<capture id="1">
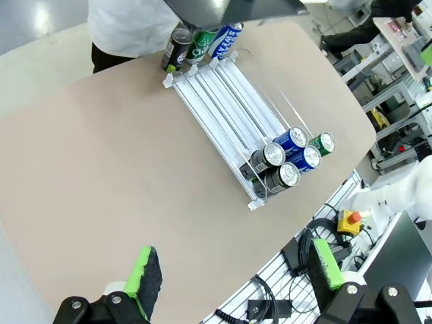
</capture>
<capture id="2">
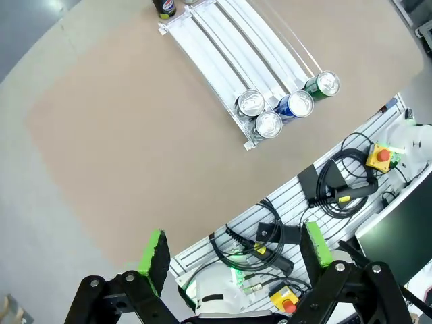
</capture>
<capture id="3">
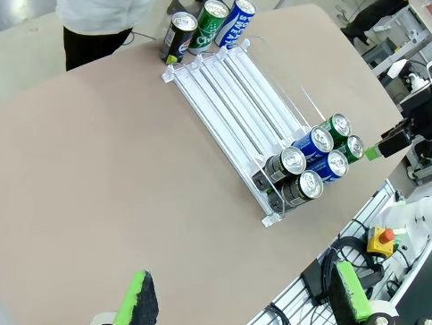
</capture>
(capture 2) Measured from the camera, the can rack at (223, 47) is 55.2 cm away.
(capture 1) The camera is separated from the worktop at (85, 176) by 51.2 cm.
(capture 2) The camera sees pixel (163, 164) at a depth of 58.8 cm.
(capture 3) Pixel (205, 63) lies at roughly 70.8 cm from the camera.
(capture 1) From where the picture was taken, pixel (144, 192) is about 55.1 cm away.
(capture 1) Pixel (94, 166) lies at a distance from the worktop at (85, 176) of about 2.8 cm.
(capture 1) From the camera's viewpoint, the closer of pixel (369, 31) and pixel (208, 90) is pixel (208, 90).
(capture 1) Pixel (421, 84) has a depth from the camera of 187.6 cm.
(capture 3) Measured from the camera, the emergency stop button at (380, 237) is 84.3 cm away.
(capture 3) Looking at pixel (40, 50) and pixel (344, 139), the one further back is pixel (40, 50).
